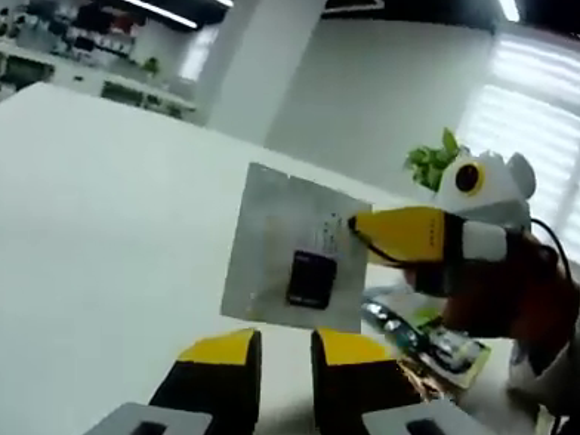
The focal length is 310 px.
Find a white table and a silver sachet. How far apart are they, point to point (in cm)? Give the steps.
White table: at (15, 228), depth ≈ 15.6 cm
Silver sachet: at (293, 268), depth ≈ 12.5 cm
Offset across the image ≈ 18.6 cm
Depth offset = 15.6 − 12.5 = 3.1 cm
Straight-line distance = √(offset across the image² + depth offset²) = √(18.6² + 3.1²) = 18.9 cm
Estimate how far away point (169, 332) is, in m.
0.152
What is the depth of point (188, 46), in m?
4.990
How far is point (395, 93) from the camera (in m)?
2.934
